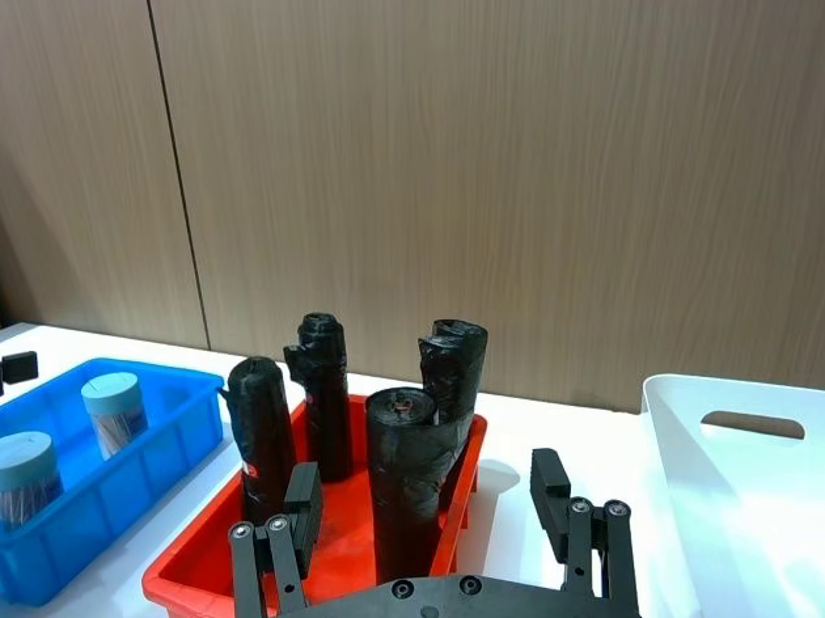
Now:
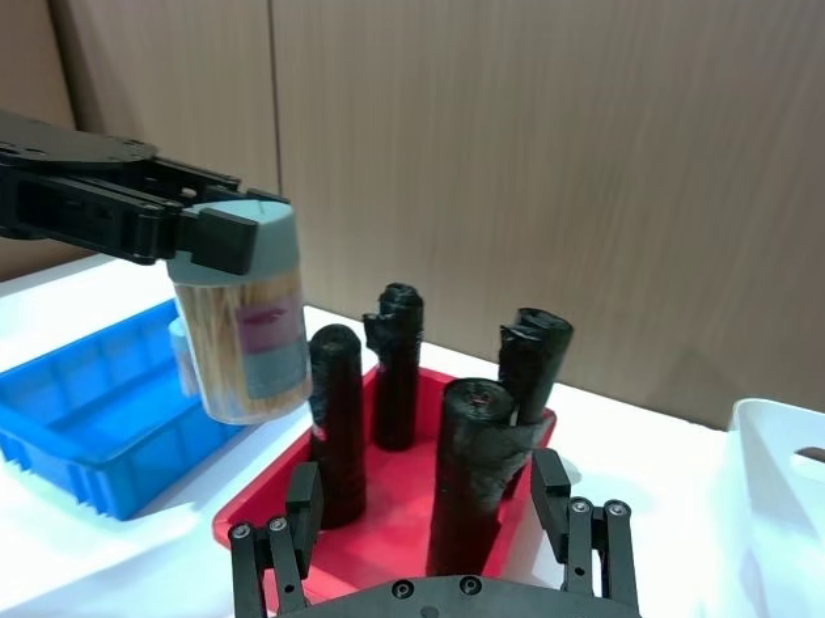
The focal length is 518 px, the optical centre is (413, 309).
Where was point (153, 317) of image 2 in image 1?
[62, 384]
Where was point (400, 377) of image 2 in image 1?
[328, 406]
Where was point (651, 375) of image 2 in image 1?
[571, 372]
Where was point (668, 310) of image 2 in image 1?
[576, 309]
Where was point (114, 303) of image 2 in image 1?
hidden
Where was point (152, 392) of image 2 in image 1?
[68, 464]
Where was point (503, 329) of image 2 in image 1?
[421, 342]
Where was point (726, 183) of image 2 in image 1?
[605, 186]
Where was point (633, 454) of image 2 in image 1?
[565, 449]
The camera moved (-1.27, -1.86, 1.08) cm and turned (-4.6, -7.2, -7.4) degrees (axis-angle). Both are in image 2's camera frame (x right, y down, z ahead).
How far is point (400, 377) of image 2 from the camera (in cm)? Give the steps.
Same point in image 1: (328, 406)
Lens distortion: small
Without the rotation = (328, 406) rotated by (4.6, 7.2, 7.4) degrees = (385, 355)
Shift in y = 355 - 377 = -22 px
Pixels from centre = 355 - 309 = 46 px
Depth = (focal length · move down - pixels from centre · move ahead) / shift = (518 · (-1.86) - 46 · 1.08) / (-22) = (-963.48 - 49.68) / (-22) = -1013.16 / (-22) = 46.1 cm
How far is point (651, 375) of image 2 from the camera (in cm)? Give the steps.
Same point in image 1: (571, 372)
Lens distortion: small
Without the rotation = (571, 372) rotated by (4.6, 7.2, 7.4) degrees = (636, 357)
Shift in y = 357 - 375 = -18 px
Pixels from centre = 357 - 309 = 48 px
Depth = (focal length · move down - pixels from centre · move ahead) / shift = (518 · (-1.86) - 48 · 1.08) / (-18) = (-963.48 - 51.84) / (-18) = -1015.32 / (-18) = 56.4 cm
